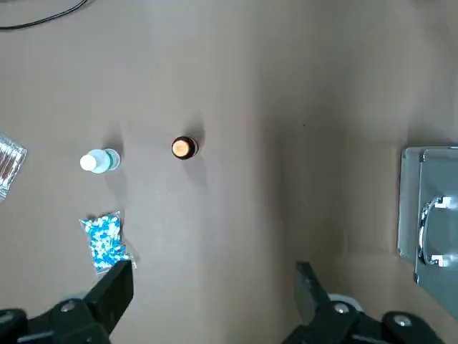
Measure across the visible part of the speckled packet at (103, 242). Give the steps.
True size ~ 7.4 cm
Endpoints: (89, 247), (121, 238)
Size in the image = sqrt((121 - 89)**2 + (247 - 238)**2) = 33 px
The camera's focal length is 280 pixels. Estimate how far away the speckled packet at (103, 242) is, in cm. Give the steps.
Distance = focal length * true size / size in the image = 280 * 7.4 / 33 = 62.8 cm
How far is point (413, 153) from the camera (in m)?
0.549
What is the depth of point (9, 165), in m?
0.596
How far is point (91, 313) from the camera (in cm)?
10.3
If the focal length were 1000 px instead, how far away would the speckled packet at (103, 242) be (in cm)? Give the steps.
Distance = focal length * true size / size in the image = 1000 * 7.4 / 33 = 224.2 cm
